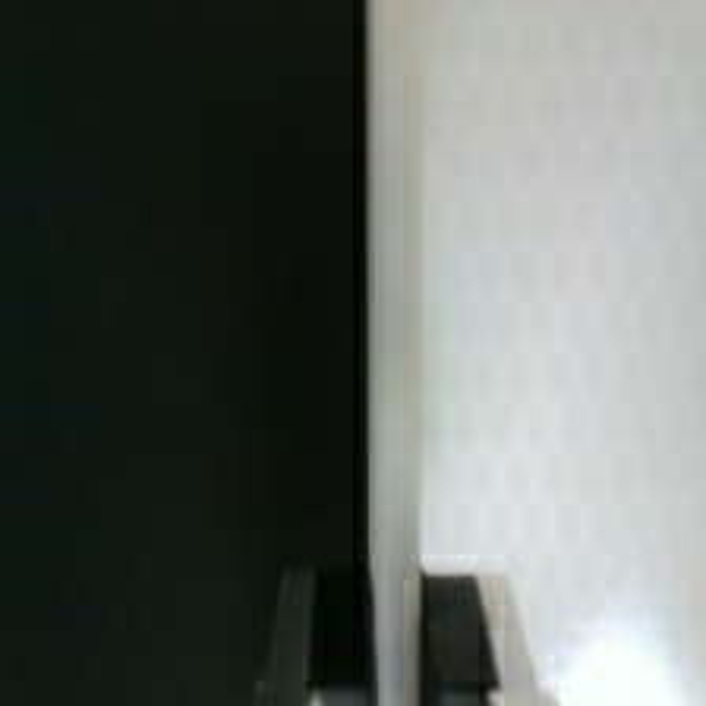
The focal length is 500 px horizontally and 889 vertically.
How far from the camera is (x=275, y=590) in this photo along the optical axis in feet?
0.400

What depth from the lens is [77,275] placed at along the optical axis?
115 mm

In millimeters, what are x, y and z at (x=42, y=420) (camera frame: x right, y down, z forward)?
(-77, 10, 121)

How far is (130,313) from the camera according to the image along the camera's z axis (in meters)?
0.116

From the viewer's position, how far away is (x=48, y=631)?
0.424 feet

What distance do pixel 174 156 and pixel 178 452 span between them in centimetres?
3.9

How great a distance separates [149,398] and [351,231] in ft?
0.174

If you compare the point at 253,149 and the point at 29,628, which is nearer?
the point at 253,149

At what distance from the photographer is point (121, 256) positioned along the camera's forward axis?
0.114 metres

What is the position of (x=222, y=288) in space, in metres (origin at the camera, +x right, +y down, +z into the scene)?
(-0.031, -0.008, 0.113)

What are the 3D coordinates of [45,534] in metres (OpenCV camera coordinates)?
(-0.079, 0.026, 0.126)

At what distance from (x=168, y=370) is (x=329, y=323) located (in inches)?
1.52

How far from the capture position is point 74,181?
0.369 ft

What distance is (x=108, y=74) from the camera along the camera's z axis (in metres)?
0.109

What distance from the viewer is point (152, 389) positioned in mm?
118

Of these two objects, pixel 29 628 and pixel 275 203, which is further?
pixel 29 628

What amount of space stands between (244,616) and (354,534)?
3.0cm

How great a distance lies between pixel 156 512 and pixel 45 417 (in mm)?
29

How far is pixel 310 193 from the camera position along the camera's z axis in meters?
0.108

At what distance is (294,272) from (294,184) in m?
0.011
